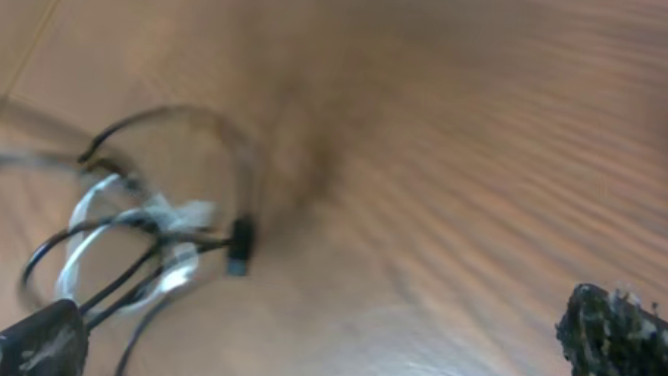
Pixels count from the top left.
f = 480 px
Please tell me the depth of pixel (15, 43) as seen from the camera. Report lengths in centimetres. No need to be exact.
74
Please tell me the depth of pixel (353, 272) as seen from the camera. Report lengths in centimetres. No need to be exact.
29
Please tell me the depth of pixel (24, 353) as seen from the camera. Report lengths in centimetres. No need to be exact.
8
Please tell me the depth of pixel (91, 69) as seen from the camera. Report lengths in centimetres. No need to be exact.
58
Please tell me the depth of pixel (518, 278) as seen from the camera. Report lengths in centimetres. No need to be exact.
23
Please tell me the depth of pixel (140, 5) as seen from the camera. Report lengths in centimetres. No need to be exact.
55
